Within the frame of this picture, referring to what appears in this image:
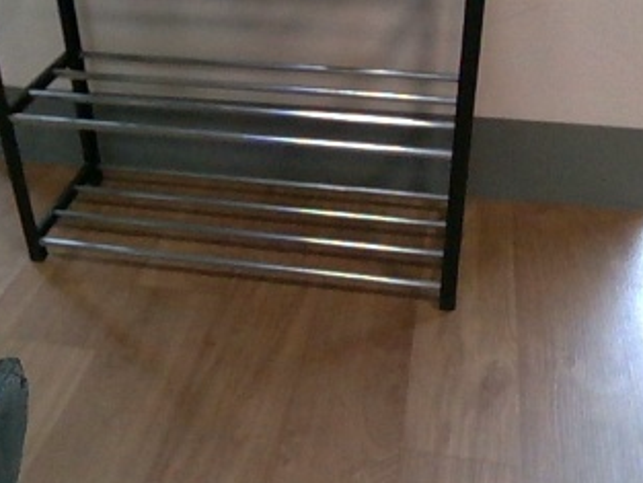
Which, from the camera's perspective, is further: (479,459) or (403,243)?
(403,243)

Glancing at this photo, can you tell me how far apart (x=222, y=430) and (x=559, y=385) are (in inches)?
13.14

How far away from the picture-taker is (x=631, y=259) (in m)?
0.988

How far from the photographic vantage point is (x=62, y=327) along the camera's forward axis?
2.940ft

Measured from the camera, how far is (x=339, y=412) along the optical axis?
798 mm

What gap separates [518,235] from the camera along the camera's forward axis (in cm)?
103.1

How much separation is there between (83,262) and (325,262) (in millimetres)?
293

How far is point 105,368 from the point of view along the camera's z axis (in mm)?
845

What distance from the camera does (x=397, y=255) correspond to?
3.223 feet

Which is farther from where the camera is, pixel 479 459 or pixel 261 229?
pixel 261 229

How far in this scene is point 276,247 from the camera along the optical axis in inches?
39.45

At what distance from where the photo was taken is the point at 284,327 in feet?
2.935

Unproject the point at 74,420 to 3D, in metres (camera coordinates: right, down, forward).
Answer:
(-0.238, 0.172, 0.791)

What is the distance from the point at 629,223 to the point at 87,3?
74.2 centimetres

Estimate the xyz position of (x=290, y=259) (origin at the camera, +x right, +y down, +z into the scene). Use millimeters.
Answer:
(-37, 21, 985)

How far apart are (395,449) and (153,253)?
15.01 inches

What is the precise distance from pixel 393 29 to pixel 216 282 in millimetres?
363

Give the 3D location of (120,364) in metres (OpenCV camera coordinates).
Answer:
(-0.209, 0.127, 0.850)

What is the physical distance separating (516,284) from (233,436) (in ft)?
1.240

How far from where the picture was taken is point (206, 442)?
771 mm
